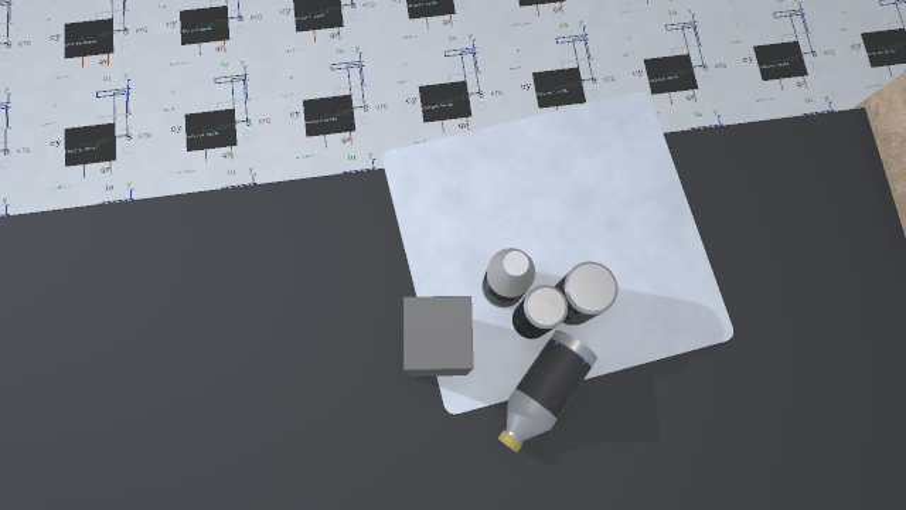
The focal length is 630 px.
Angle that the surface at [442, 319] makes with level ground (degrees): 0
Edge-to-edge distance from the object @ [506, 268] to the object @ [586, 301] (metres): 0.036
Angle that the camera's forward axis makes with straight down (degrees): 13
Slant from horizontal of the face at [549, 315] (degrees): 1
